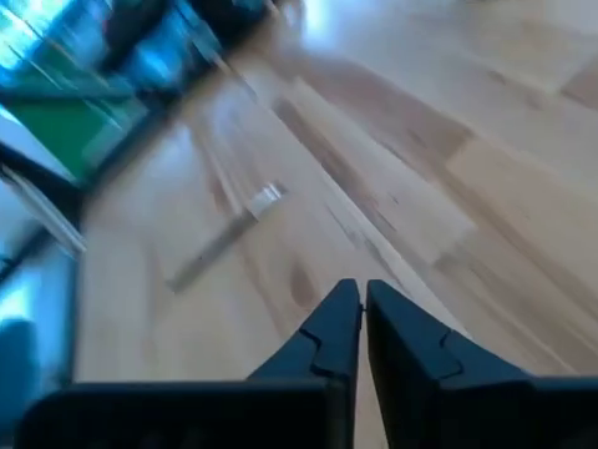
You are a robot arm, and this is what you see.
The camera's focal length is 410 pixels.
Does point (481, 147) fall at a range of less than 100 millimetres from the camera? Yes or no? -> No.
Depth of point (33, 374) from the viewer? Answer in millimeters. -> 464 millimetres.
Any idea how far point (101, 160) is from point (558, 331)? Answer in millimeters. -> 668 millimetres.
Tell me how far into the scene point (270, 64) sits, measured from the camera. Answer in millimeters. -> 496 millimetres.
